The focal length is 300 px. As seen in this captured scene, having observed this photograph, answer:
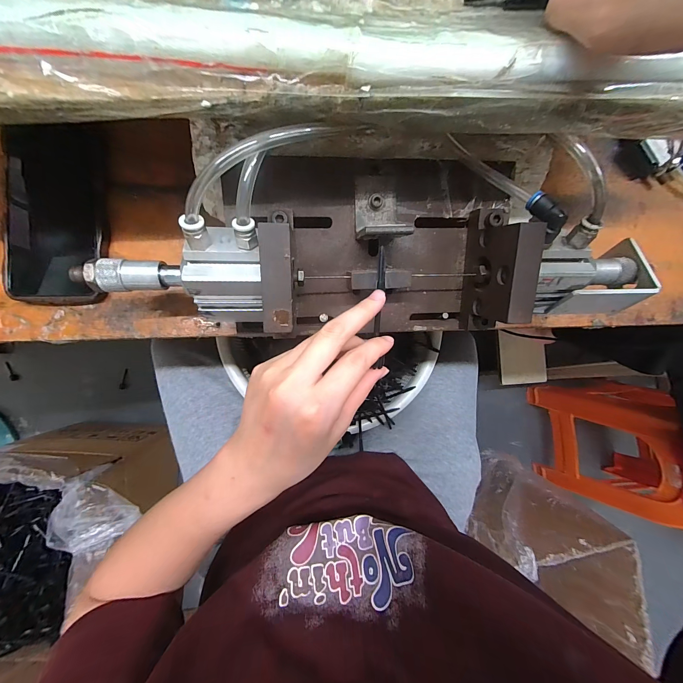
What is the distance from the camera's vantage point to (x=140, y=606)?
0.21 m

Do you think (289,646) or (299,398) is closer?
(299,398)

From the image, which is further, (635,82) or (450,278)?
(450,278)

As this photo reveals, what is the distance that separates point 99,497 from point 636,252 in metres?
0.80

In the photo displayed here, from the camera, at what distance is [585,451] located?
1.11 m

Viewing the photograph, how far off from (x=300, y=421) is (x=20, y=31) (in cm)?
23.3

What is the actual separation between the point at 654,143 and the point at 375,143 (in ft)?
1.04

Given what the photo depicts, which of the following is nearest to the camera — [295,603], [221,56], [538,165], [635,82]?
[221,56]

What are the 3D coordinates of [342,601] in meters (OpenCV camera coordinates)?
(0.001, 0.197, 0.225)

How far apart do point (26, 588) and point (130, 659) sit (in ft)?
2.27

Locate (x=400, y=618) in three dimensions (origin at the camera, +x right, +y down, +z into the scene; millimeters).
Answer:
(41, 192, 206)

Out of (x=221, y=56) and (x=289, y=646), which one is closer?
(x=221, y=56)

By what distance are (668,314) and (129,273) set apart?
0.54m

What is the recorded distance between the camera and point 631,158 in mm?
335

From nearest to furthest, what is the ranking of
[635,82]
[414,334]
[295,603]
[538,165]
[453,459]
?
[635,82] → [295,603] → [538,165] → [453,459] → [414,334]

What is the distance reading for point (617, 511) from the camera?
73.9 centimetres

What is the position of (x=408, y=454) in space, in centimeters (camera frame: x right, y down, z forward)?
(9.6, 16.3, 42.8)

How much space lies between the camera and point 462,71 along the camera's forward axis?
0.16 m

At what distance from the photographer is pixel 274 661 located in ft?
0.62

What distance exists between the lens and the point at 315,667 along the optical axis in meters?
0.19

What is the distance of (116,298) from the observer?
277mm

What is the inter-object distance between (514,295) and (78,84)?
0.28m

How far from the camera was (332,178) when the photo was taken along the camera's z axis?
0.25 metres
